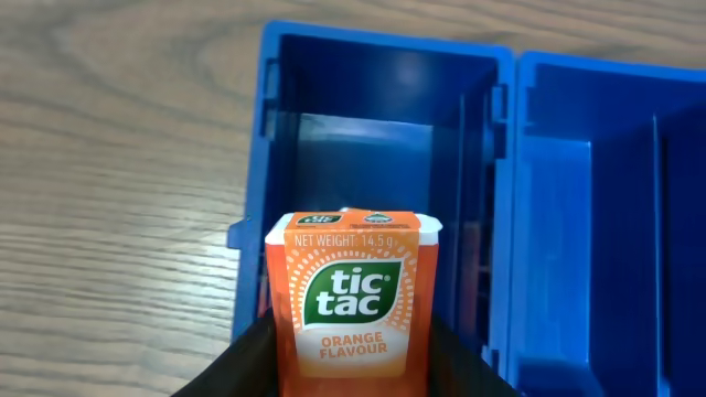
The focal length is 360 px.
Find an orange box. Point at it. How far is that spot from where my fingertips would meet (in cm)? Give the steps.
Where the fingertips would meet: pixel (346, 331), depth ≈ 9.6 cm
Orange box: pixel (351, 259), depth ≈ 7.3 cm
Ahead = object depth - fingertip depth = 7.3 - 9.6 = -2.3 cm
Right of the fingertips ≈ 0.1 cm
Down from the fingertips ≈ -2.3 cm
Total distance = √(ahead² + right² + down²) = √((-2.3)² + 0.1² + (-2.3)²) = 3.3 cm
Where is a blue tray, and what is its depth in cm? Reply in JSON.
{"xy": [391, 131], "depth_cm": 21.2}
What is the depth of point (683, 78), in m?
0.149
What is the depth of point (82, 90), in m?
0.205
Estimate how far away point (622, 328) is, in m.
0.189
